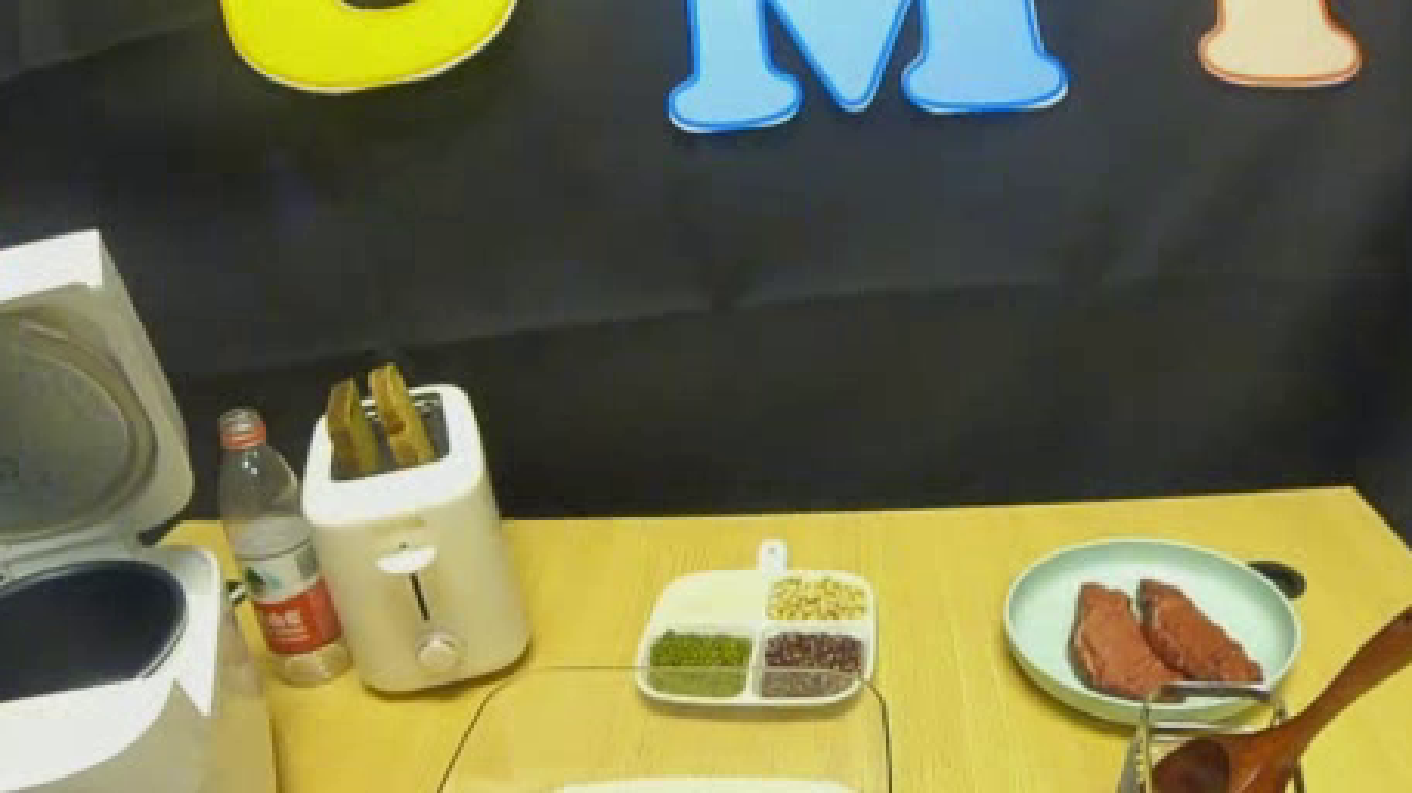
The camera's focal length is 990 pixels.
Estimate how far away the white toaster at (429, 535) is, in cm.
63.6
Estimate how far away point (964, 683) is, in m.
0.597
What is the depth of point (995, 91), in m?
0.752
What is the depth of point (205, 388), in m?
0.886
